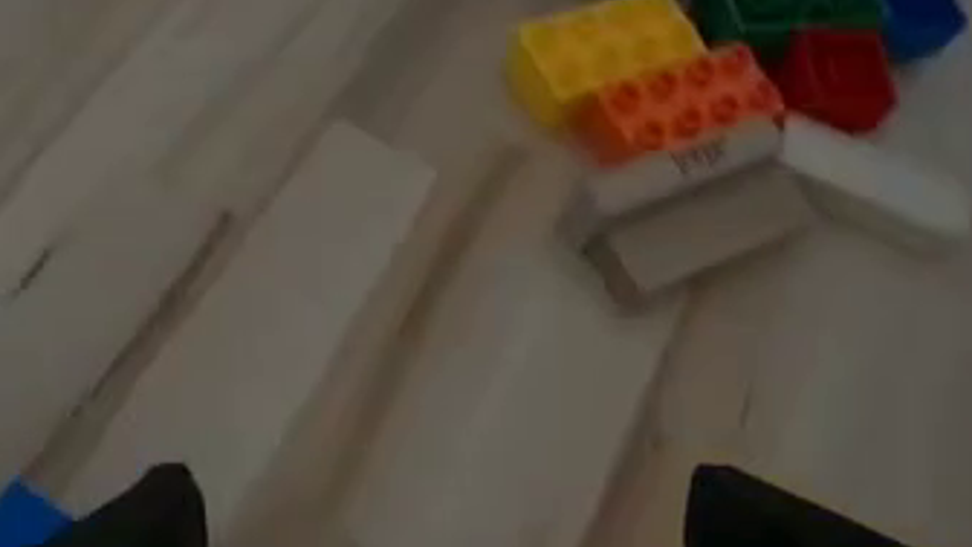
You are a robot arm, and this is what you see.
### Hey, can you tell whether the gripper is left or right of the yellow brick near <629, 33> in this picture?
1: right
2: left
2: left

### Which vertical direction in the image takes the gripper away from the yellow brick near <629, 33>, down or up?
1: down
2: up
1: down

